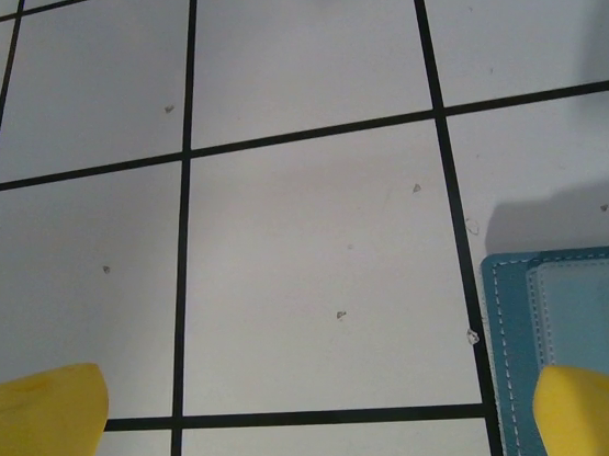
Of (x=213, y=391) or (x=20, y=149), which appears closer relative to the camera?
(x=213, y=391)

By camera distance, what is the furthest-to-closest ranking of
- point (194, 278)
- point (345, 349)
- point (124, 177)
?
point (124, 177), point (194, 278), point (345, 349)

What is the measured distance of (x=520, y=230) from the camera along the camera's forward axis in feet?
0.450

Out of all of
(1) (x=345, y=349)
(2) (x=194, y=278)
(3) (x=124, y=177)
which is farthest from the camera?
(3) (x=124, y=177)

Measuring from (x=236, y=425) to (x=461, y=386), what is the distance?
0.236ft

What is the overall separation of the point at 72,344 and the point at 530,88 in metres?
0.191

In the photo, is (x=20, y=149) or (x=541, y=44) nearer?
(x=541, y=44)

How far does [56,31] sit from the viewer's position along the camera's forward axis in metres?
0.218

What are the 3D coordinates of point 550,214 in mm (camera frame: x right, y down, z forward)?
(79, -4, 137)

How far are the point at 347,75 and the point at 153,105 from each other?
8.5cm

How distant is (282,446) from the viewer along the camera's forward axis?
0.443 ft

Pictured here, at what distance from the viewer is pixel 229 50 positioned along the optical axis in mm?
188

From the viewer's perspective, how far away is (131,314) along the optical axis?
16.1 centimetres

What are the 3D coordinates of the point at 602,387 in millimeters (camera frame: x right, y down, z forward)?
(55, 30, 78)

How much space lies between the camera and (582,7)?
0.510 feet

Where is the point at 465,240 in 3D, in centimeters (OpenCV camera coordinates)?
(5.3, 0.4, 14.1)

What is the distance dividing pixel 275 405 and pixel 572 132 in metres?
0.133

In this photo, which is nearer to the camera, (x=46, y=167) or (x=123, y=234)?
(x=123, y=234)

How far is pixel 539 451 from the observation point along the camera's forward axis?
0.387 ft

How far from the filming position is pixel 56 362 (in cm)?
16.3

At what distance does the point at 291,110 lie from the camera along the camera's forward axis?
0.562 ft

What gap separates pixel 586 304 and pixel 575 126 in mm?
60
